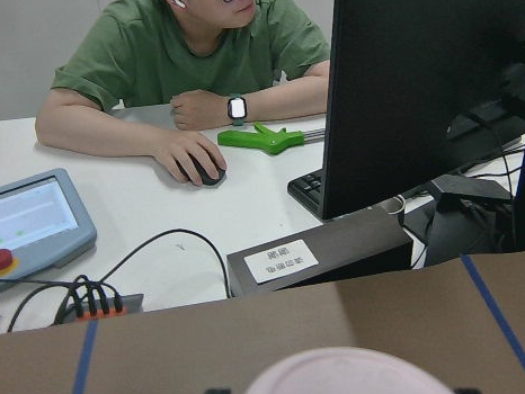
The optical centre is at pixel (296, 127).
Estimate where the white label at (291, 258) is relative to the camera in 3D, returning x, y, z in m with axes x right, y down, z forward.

(-0.007, 0.161, 0.642)

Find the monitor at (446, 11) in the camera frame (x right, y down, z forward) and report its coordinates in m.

(0.155, -0.120, 0.537)

